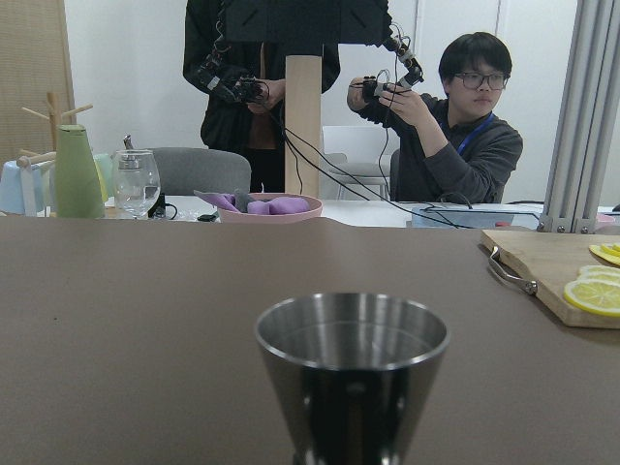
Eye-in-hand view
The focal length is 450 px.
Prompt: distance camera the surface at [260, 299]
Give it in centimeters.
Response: The surface at [260, 299] sits about 41.1 cm away.

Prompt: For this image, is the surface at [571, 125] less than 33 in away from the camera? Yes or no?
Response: yes

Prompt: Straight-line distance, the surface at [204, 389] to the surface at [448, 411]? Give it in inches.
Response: roughly 5.8 in

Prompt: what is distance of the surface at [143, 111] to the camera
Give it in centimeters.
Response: Depth: 241.8 cm.

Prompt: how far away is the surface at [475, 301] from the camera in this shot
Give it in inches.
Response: I'd estimate 16.3 in.

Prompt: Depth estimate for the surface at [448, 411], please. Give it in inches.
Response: I'd estimate 10.5 in.

